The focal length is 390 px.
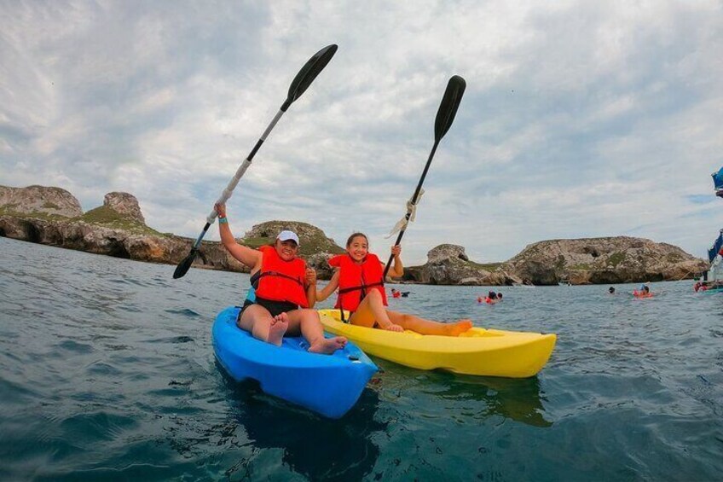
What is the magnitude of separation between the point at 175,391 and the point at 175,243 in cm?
4891

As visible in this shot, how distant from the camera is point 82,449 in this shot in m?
2.62

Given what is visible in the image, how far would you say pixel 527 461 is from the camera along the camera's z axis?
284 centimetres

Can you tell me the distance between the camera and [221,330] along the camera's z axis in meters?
5.12

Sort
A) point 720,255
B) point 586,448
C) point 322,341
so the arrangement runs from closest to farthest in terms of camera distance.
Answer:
point 586,448
point 322,341
point 720,255

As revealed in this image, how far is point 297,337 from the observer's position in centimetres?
487

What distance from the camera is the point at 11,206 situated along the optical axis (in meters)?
72.6

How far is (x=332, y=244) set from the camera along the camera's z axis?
74.6m

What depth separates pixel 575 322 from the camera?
11.1 meters

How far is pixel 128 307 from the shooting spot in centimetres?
869

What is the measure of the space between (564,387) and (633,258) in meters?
71.2

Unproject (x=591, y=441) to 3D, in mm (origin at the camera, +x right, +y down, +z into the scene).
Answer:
(1862, 1623, 3150)

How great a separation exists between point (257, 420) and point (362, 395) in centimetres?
123

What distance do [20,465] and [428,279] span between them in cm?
6500

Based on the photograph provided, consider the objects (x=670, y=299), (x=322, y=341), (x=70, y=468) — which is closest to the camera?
(x=70, y=468)

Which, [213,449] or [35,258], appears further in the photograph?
[35,258]

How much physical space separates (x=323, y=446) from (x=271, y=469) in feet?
1.60

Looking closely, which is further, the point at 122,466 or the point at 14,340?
the point at 14,340

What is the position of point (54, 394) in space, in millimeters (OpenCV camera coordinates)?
(-2723, 1360, 3445)

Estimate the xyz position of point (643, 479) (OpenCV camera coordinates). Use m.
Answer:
(1.88, 1.59, 2.59)

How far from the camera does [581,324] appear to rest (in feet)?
34.4

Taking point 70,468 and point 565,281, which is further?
point 565,281

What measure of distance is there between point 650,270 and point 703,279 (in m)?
36.7
